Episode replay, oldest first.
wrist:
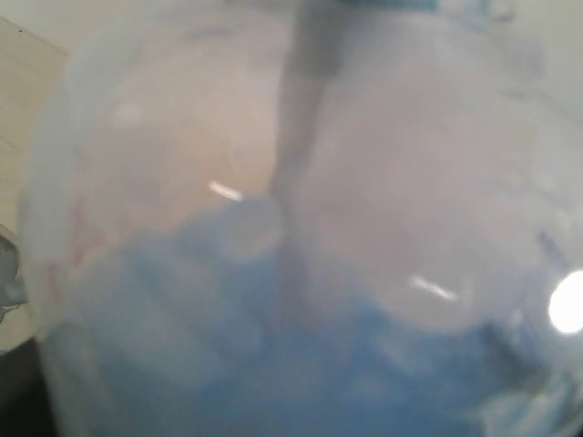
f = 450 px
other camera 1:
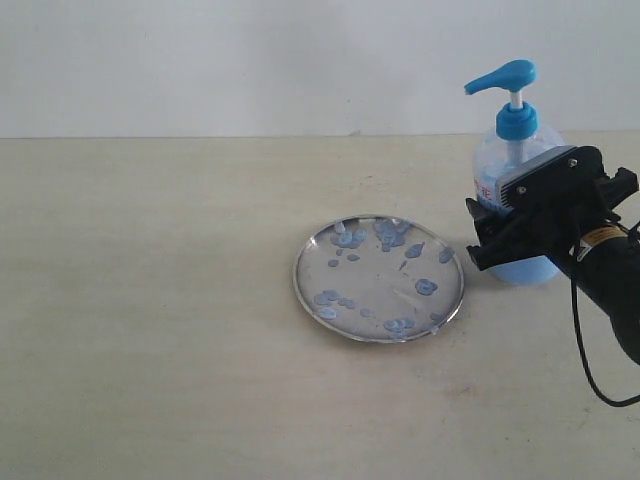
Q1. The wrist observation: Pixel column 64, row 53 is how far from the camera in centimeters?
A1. 40.9 centimetres.

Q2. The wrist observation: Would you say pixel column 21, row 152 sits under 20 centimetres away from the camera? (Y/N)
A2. N.

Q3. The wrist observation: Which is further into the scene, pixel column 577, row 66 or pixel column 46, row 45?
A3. Pixel column 46, row 45.

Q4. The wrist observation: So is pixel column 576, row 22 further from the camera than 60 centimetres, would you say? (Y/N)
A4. N.

